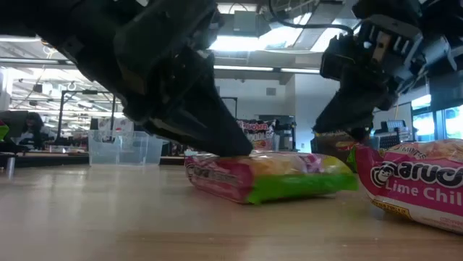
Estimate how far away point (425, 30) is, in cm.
31.0
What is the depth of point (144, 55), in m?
0.10
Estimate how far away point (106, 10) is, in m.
0.16
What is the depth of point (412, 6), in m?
0.29
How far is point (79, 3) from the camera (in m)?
0.16
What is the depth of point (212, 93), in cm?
17.0
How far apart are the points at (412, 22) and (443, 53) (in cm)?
5.9
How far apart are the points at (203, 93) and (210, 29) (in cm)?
4.9
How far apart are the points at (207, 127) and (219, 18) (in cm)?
7.3
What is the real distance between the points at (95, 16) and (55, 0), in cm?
2.6
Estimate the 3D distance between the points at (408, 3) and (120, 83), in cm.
35.1
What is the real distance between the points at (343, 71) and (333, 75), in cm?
6.2
